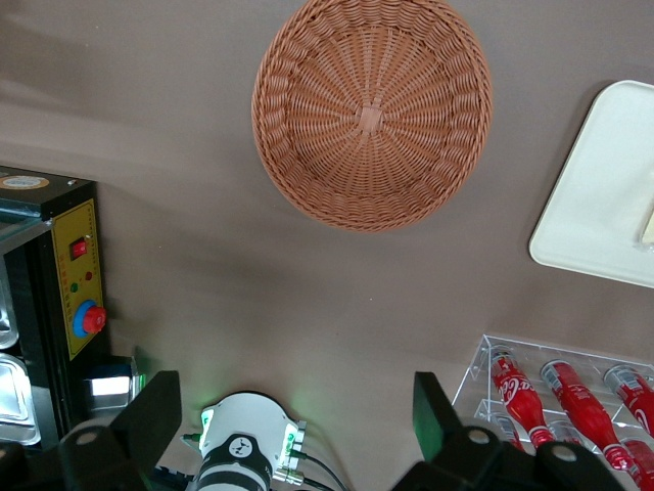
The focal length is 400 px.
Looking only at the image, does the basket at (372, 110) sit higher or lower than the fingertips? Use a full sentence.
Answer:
In the image, the basket at (372, 110) appears higher than the fingertips.
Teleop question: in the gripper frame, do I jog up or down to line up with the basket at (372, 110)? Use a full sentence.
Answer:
For pointing at the basket at (372, 110), the required vertical shift in gripper coordinates is up.
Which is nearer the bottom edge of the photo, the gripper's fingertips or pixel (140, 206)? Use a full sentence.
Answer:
The gripper's fingertips are nearer the bottom of the photo than pixel (140, 206).
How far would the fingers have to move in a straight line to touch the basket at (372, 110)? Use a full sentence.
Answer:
The Euclidean distance from the gripper fingertips to the basket at (372, 110) is 443 millimeters.
